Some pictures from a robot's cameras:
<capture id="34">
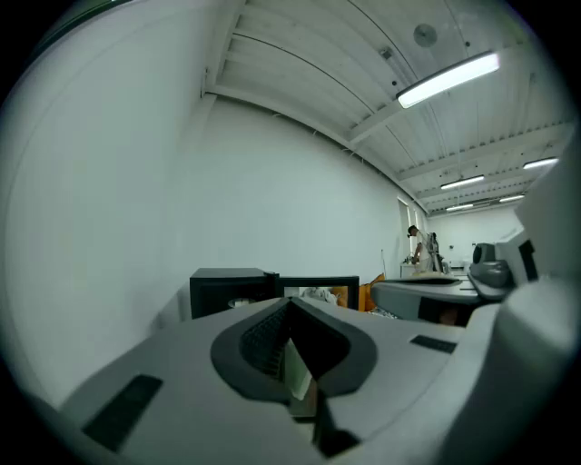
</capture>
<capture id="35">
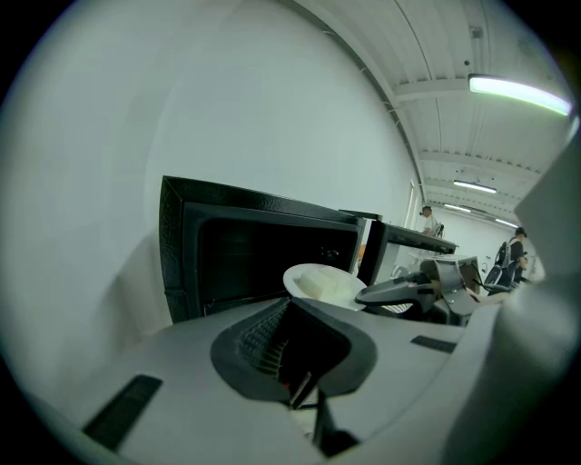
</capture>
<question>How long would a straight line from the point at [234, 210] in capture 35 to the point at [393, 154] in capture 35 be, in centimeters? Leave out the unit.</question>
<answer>216.6</answer>
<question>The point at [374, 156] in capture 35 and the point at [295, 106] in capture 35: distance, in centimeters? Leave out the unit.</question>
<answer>94.8</answer>
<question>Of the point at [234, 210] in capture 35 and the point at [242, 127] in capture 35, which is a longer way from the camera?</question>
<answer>point at [242, 127] in capture 35</answer>
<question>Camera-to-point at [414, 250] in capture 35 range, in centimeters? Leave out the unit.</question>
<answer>29.5</answer>
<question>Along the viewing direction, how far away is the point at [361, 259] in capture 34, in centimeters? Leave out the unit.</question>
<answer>164.5</answer>
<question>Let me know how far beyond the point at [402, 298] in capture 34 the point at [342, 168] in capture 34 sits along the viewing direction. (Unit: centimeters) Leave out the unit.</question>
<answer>155.2</answer>
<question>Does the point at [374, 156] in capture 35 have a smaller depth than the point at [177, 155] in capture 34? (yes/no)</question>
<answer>no</answer>
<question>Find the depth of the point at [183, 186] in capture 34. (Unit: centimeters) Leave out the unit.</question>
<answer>82.3</answer>
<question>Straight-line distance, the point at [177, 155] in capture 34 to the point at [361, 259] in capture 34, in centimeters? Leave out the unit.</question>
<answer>218.4</answer>
